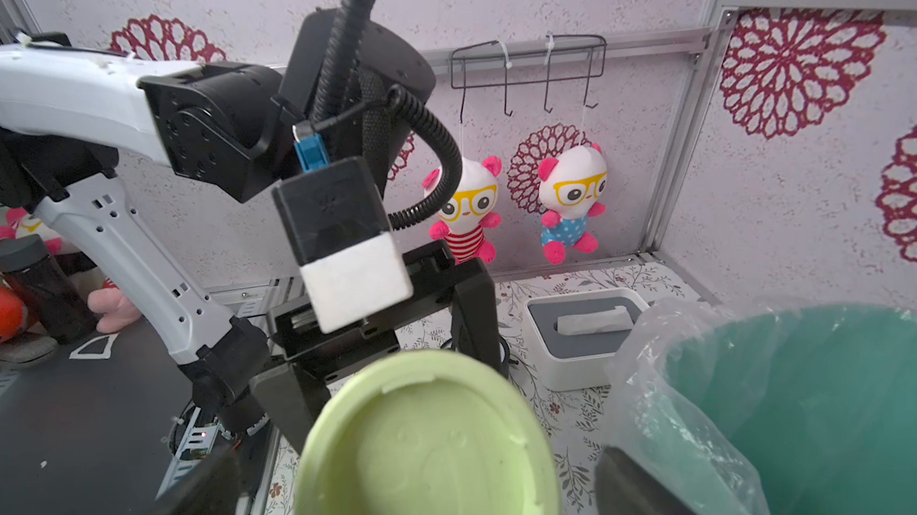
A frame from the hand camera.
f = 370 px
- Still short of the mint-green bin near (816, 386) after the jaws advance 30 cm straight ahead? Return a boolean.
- false
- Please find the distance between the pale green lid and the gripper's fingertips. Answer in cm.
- 1.6 cm
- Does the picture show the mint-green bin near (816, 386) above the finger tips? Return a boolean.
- true
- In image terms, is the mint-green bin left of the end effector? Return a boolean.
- false
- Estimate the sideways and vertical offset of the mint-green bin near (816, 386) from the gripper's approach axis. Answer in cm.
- right by 28.9 cm, down by 10.7 cm
